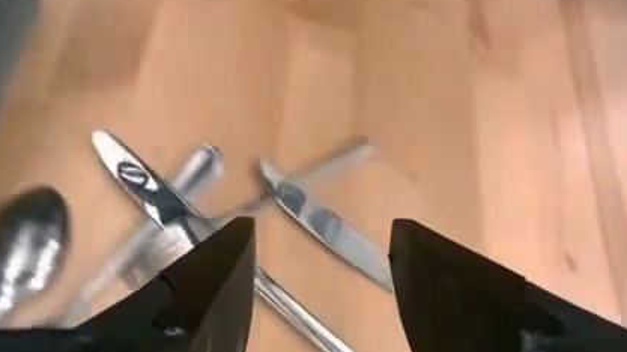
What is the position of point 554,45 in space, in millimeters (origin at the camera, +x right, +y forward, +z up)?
(197, 418, 108)

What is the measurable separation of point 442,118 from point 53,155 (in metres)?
0.25

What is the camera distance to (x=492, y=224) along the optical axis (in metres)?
0.33

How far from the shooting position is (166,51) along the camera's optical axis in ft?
0.99

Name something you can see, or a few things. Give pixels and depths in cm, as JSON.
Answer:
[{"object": "spoon", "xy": [20, 250], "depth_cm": 22.5}]

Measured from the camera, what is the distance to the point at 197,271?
0.254 ft

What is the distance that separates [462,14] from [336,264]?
23.8cm

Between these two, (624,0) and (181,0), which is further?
(624,0)

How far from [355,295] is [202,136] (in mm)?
129

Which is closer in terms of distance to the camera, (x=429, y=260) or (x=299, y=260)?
(x=429, y=260)

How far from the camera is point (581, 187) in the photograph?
367mm

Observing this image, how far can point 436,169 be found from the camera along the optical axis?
33.3 cm

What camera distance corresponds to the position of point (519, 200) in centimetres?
34.5

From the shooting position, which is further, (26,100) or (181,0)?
(181,0)

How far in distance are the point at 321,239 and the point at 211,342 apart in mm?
219

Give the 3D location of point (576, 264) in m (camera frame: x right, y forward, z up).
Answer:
(0.172, 0.340, -0.057)

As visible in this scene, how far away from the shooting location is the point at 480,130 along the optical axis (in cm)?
35.8

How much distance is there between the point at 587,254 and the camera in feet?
1.13
